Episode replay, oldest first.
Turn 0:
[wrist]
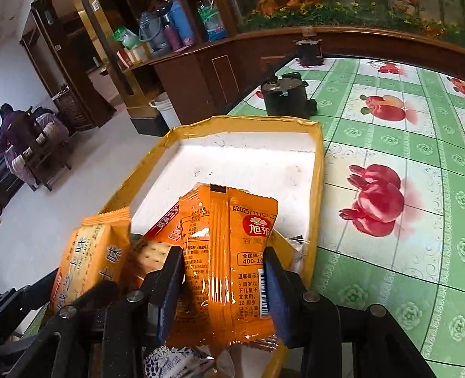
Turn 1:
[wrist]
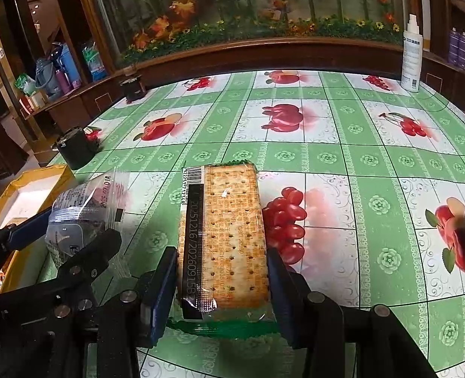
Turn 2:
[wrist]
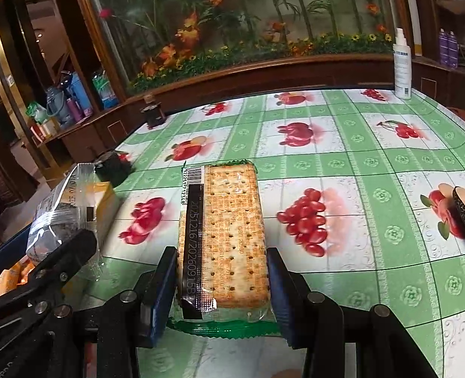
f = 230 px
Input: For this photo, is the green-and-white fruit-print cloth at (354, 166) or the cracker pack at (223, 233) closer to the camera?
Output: the cracker pack
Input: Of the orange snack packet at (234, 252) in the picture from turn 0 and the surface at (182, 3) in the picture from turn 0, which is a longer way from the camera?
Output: the surface at (182, 3) in the picture from turn 0
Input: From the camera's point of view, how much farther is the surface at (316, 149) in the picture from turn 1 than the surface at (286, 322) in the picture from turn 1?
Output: approx. 7.3 in
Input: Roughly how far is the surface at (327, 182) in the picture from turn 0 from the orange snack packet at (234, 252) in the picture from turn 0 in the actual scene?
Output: approx. 5.7 in
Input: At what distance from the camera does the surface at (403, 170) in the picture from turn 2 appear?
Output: approx. 9.8 in
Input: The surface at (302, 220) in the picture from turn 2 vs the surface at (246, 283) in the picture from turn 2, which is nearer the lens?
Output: the surface at (246, 283) in the picture from turn 2
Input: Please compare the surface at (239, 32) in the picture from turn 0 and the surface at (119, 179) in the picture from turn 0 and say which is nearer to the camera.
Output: the surface at (239, 32) in the picture from turn 0
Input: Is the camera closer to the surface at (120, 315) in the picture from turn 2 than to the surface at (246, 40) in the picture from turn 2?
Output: yes
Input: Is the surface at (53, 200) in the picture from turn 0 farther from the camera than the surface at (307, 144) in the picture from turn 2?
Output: yes
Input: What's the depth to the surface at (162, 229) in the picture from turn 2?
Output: approx. 11.0 in
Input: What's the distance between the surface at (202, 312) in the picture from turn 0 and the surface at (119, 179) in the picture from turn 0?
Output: approx. 77.7 in
